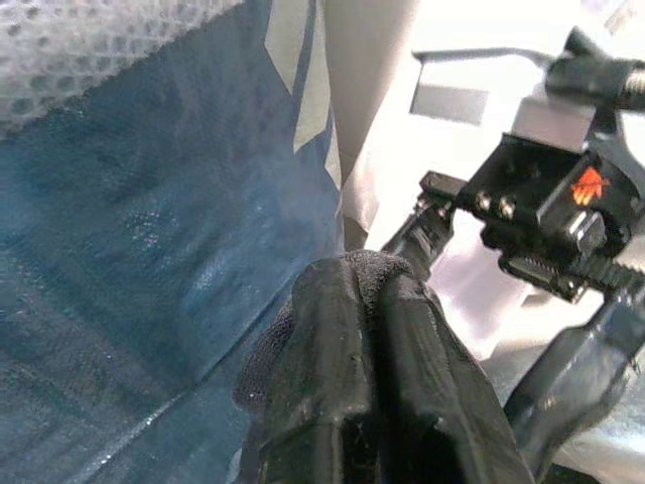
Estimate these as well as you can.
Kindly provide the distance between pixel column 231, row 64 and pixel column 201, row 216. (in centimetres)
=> I'd say 8.9 centimetres.
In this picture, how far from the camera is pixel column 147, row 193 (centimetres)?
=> Around 20.9 centimetres.
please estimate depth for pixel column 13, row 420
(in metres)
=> The camera is 0.195 metres from pixel column 13, row 420.
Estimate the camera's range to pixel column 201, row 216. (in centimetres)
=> Roughly 24.7 centimetres.
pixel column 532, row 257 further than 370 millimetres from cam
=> No
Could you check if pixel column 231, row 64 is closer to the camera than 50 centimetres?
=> Yes
